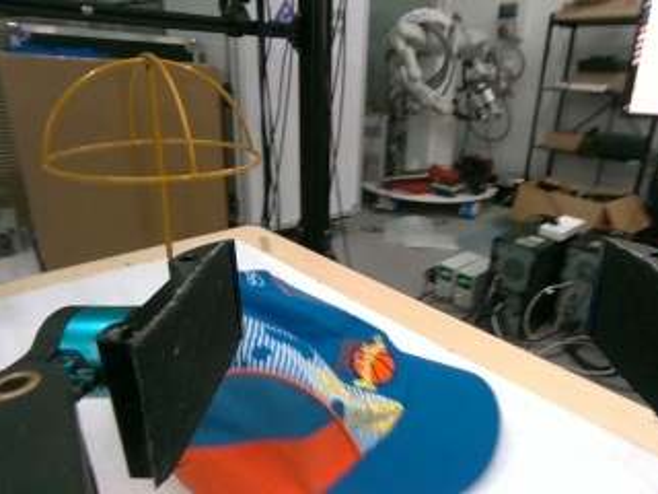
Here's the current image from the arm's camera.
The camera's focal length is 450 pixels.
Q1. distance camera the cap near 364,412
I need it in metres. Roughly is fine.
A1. About 0.29 metres

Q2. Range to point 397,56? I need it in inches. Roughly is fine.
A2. About 109 inches

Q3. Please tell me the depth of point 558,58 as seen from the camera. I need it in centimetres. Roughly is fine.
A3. About 303 centimetres

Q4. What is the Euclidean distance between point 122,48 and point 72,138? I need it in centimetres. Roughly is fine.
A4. About 45 centimetres

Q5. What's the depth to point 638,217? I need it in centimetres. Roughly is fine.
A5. About 233 centimetres

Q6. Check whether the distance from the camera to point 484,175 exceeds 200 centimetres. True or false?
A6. True

